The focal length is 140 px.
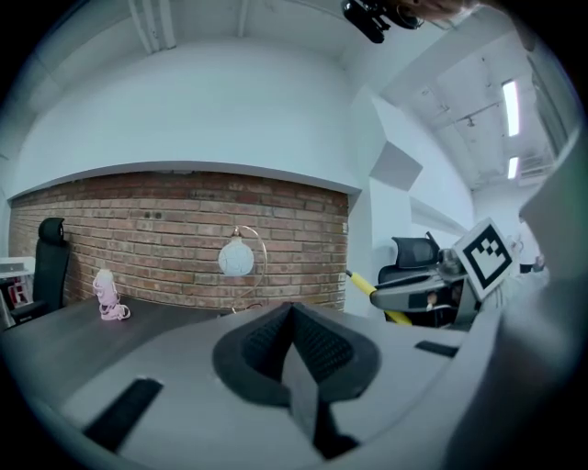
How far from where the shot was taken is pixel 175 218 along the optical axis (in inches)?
21.85

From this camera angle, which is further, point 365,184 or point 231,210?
point 365,184

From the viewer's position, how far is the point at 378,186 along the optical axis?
69.0 cm

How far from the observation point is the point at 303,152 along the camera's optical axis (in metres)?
0.62

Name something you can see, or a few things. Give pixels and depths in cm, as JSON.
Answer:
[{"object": "knife", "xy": [363, 286], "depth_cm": 19.5}]

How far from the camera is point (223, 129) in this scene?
51.0 cm

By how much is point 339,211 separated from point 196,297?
92.0cm

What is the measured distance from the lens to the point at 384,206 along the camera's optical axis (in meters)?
0.69

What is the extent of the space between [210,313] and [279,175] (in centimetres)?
72.2

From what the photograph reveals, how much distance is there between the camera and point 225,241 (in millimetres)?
624

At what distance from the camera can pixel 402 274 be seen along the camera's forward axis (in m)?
0.54

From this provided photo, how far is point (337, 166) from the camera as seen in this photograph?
0.68 metres

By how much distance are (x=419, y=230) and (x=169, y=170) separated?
2037 mm

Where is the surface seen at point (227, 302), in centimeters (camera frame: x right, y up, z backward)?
(-32.1, -33.4, -60.3)

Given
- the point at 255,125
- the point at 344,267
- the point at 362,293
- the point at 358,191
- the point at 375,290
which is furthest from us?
the point at 344,267

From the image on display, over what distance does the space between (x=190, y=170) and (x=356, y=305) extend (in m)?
1.16

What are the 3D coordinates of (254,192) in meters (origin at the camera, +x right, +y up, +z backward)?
(-0.199, 0.216, -0.679)

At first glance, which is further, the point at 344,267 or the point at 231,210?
the point at 344,267
